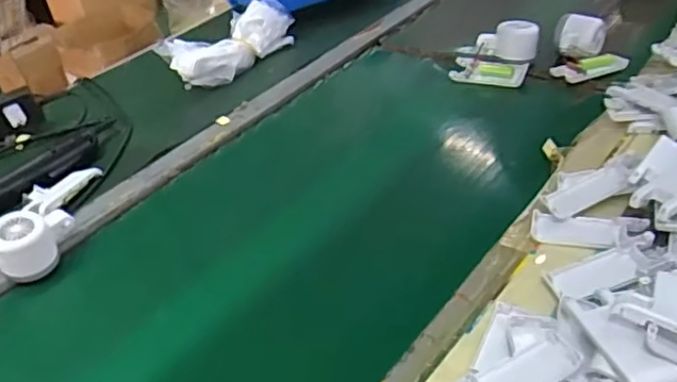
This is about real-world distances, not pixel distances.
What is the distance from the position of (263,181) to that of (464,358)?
36.1cm

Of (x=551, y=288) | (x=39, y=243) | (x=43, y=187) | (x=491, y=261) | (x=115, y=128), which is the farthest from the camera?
(x=115, y=128)

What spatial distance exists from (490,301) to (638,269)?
0.126 meters

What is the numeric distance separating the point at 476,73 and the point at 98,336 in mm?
593

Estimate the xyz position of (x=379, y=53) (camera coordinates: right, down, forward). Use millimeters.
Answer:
(65, -217, 1063)

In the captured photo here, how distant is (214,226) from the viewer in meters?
0.762

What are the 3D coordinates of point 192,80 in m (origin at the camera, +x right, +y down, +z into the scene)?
(-0.217, -0.164, 1.000)

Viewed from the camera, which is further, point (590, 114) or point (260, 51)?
point (260, 51)

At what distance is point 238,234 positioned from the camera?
0.746 metres

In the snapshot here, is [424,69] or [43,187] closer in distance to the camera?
[43,187]

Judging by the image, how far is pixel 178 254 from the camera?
73.9 centimetres

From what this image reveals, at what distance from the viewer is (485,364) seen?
520mm

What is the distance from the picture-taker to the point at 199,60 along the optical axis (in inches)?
38.59

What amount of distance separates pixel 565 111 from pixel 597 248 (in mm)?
289

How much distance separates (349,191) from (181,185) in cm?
21.0

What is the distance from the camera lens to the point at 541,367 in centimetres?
50.2

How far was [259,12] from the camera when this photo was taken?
1056 mm

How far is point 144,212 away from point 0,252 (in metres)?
0.164

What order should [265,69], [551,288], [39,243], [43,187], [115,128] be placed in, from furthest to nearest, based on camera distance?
[265,69] → [115,128] → [43,187] → [39,243] → [551,288]

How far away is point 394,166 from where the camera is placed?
0.798 meters

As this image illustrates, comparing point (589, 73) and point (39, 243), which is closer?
point (39, 243)

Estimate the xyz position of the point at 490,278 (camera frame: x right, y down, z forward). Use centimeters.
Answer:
(13.8, 8.0, 61.3)

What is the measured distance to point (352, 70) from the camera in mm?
1023
